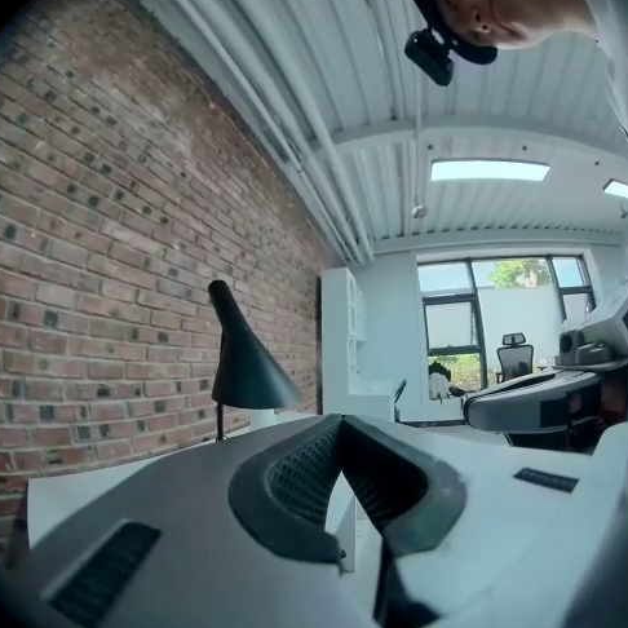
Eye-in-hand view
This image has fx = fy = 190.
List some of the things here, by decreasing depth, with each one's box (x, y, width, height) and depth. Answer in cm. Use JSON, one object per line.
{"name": "white cabinet", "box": [322, 267, 71, 153], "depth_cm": 177.0}
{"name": "black desk lamp", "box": [208, 280, 93, 161], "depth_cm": 26.6}

